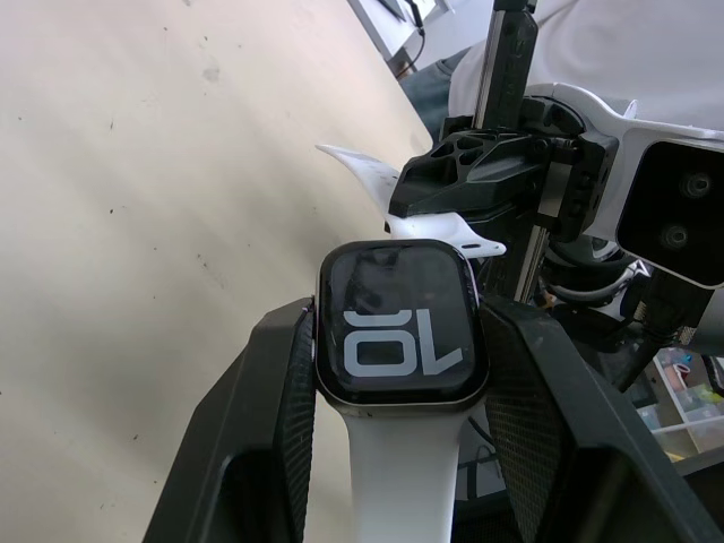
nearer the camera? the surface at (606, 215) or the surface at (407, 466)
surface at (407, 466)
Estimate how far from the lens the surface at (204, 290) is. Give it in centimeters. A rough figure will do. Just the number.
18
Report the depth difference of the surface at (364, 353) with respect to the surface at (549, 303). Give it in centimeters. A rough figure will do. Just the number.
-23
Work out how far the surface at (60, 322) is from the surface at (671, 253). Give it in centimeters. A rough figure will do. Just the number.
19
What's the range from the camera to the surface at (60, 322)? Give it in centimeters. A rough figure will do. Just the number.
13
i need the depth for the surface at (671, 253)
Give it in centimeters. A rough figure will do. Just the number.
14
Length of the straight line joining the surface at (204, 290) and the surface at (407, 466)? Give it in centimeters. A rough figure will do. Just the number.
12
